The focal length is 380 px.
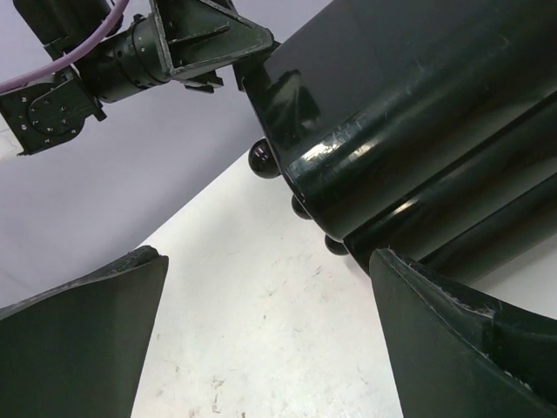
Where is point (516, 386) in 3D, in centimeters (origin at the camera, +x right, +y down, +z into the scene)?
(4.0, 3.0, 6.3)

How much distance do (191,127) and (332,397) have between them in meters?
0.471

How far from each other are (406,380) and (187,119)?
576mm

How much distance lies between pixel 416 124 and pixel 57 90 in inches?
12.18

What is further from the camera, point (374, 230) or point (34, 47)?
point (34, 47)

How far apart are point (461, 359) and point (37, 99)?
1.242 ft

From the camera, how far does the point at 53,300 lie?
8.7 centimetres

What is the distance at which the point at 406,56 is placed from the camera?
0.203 metres

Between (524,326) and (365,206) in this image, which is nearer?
(524,326)

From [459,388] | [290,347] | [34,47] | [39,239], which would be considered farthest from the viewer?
[39,239]

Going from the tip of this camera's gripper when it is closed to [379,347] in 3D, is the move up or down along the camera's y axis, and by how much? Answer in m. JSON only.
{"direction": "down", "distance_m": 0.096}

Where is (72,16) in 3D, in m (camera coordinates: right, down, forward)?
(-0.169, -0.158, 0.305)

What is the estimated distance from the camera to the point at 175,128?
622mm

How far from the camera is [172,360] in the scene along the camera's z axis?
0.454 metres

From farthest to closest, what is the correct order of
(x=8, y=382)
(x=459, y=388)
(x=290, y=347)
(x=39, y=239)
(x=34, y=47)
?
(x=39, y=239)
(x=34, y=47)
(x=290, y=347)
(x=459, y=388)
(x=8, y=382)

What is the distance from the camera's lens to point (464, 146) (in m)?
0.194

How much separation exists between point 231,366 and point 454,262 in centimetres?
25.7

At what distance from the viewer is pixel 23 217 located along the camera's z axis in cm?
63.3

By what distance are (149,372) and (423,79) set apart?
0.452 m

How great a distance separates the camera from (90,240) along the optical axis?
0.693 m

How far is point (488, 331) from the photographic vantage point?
0.071m

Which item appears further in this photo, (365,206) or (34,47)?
(34,47)

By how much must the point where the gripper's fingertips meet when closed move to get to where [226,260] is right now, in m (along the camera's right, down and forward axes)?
(-0.064, 0.051, 0.354)

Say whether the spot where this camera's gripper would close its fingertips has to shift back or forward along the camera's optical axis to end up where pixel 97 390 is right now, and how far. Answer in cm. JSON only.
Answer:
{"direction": "back", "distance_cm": 5.7}

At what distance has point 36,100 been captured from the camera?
1.084 ft

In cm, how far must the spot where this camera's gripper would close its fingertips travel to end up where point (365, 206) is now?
7.8

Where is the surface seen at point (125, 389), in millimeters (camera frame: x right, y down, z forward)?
(-45, 53, 110)
